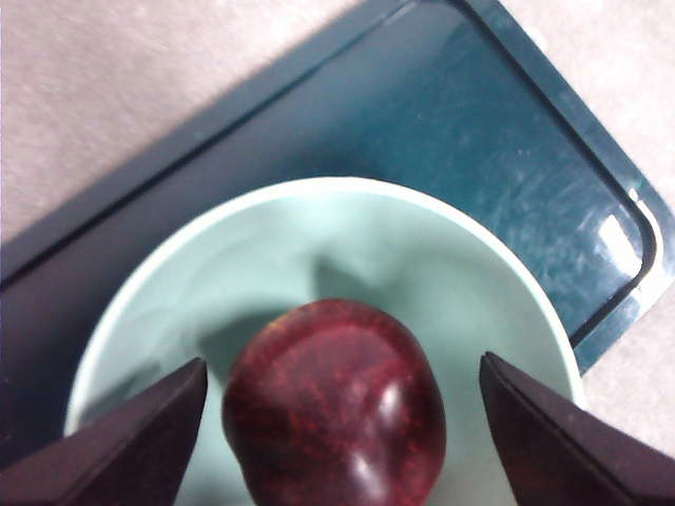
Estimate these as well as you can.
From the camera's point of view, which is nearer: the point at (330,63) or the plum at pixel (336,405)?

The plum at pixel (336,405)

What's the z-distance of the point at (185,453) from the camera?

About 0.109 m

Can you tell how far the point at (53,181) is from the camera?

About 0.167 m

